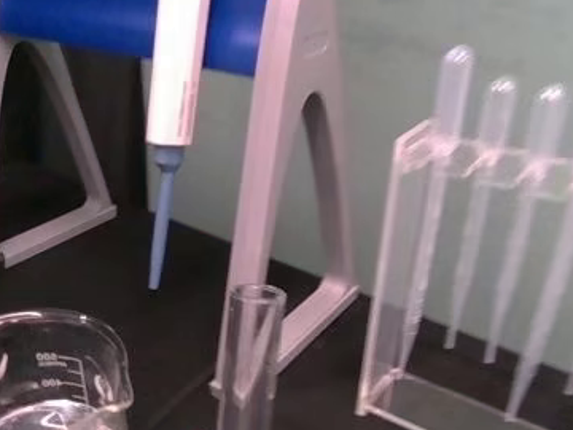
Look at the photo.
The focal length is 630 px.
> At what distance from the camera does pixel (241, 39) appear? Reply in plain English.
That's 38.1 centimeters.
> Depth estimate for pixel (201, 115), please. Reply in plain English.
Its depth is about 101.2 centimeters.
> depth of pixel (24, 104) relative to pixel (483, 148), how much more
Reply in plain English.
About 59.1 centimeters.
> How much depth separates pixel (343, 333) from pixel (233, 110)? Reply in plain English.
46.8 centimeters more distance.
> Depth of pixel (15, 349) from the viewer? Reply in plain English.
Looks like 30.3 centimeters.
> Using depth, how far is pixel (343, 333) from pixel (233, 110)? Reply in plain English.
About 54.8 centimeters apart.
